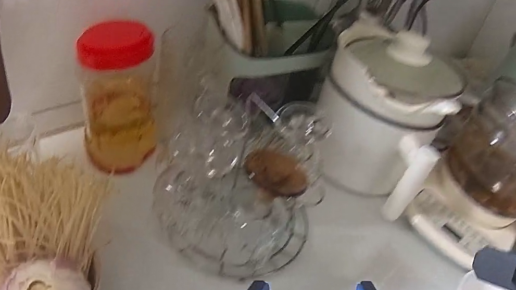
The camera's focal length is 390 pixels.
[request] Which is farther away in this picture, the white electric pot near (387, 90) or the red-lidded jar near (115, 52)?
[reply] The white electric pot.
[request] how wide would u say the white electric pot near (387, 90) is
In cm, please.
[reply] 16.0 cm.
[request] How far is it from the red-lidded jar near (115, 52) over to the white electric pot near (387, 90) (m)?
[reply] 0.308 m.
